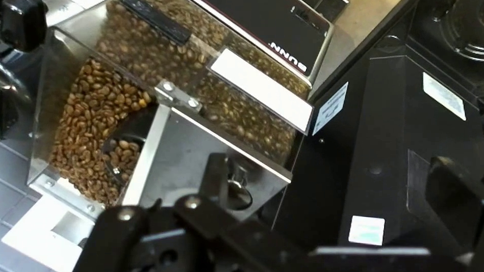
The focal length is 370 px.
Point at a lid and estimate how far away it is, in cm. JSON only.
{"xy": [145, 41], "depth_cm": 31.2}
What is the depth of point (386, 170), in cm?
38.3
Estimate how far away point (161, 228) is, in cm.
11.1
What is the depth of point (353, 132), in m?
0.455
